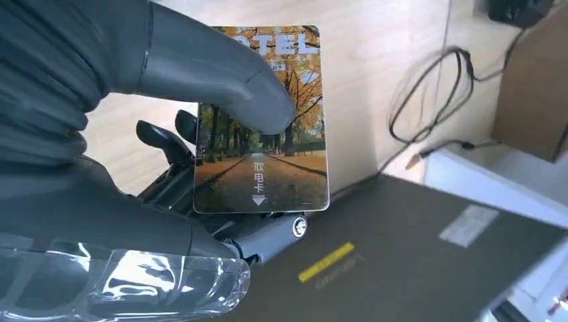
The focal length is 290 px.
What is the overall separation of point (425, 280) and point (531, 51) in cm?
52.7

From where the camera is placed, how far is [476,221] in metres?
0.307

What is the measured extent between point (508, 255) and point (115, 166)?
36.8cm

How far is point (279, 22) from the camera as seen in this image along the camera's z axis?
289 millimetres

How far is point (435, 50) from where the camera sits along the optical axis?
1.417 ft

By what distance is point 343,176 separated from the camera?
0.462m

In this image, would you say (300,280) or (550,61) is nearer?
(300,280)

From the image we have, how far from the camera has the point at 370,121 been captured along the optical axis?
0.434 meters

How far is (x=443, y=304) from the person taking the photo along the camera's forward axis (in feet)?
0.765

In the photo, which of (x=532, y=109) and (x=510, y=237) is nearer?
(x=510, y=237)

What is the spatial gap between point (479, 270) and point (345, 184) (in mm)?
241

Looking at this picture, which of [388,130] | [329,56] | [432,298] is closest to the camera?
[432,298]

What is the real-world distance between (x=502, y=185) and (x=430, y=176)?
0.492ft

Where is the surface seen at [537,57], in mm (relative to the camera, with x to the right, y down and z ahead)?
(457, -192, 518)

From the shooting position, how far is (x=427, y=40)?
413 mm

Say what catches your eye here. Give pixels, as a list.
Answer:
- card [268,164]

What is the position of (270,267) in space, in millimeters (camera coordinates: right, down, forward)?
(-18, 129, 356)

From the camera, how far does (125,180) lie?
28.5cm
